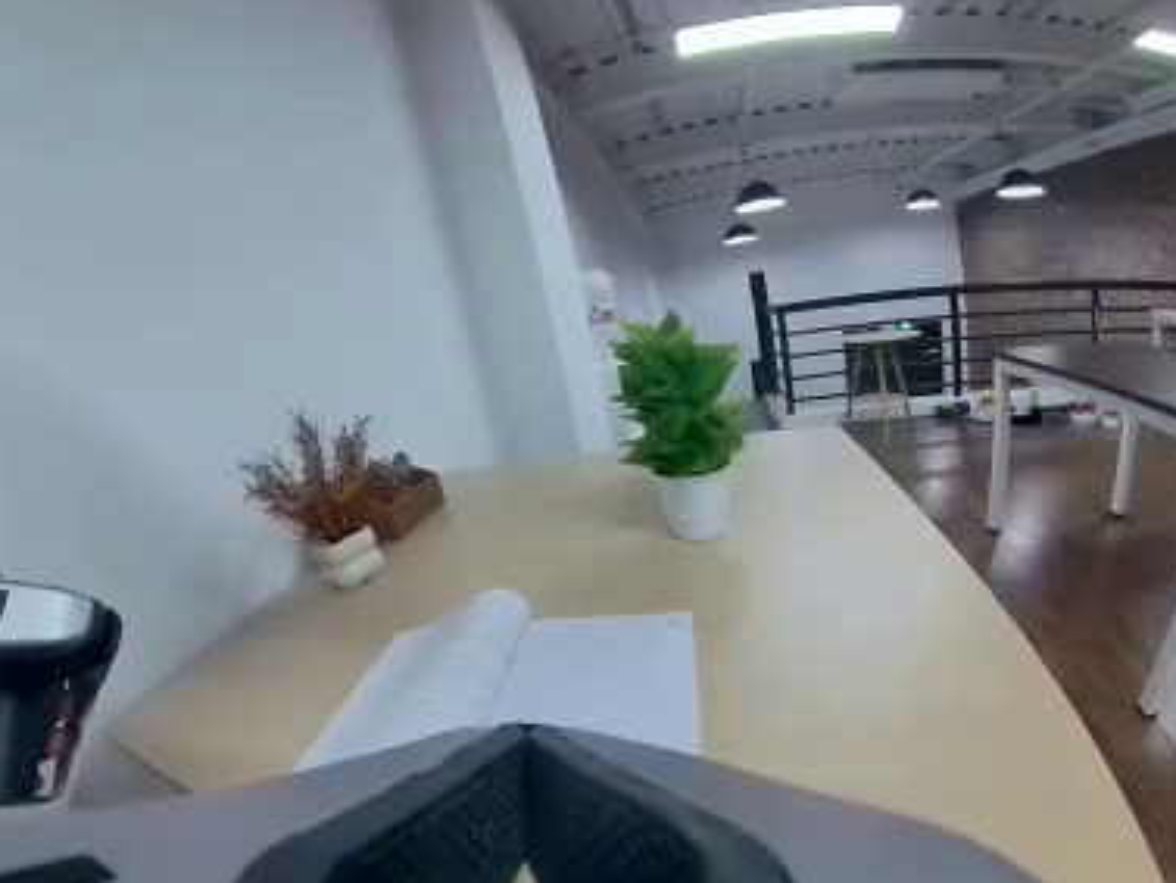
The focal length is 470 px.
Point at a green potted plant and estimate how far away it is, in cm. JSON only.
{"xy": [672, 375], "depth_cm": 51.3}
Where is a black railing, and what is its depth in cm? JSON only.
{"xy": [962, 326], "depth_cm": 272.7}
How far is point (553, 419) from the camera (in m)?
1.68
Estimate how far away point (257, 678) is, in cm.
52.7
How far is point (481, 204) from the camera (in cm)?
145.9
